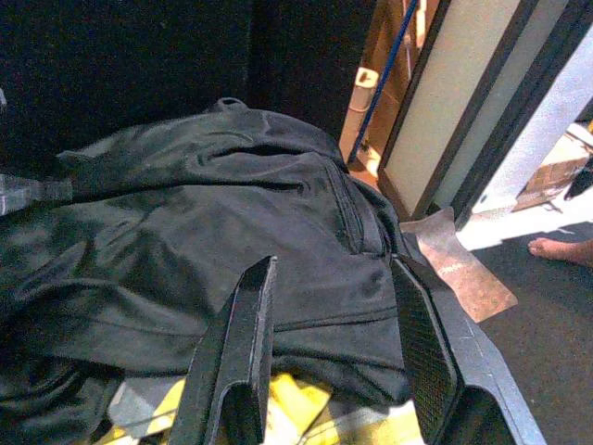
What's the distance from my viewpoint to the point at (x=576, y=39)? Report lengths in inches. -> about 32.0 inches
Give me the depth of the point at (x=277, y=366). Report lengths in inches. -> about 7.4 inches
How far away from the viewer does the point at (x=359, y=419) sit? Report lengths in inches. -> about 7.5 inches
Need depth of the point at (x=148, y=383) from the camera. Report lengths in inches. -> about 7.3 inches
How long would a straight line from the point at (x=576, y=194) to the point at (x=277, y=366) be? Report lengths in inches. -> about 54.6 inches
